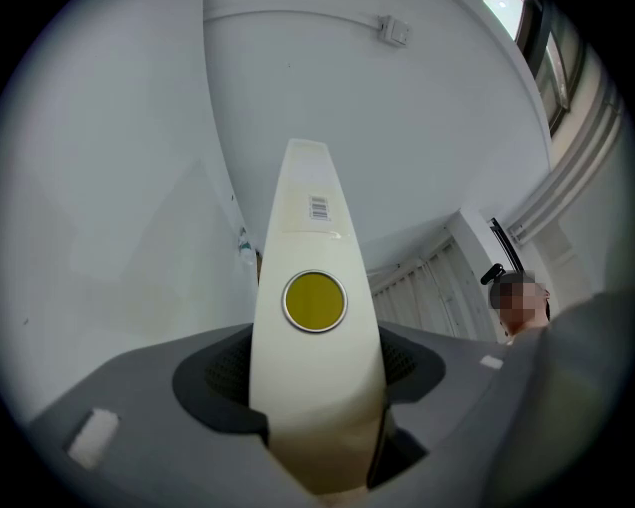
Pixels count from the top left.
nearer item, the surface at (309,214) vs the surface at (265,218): the surface at (309,214)
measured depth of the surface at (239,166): 48cm
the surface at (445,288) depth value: 147cm
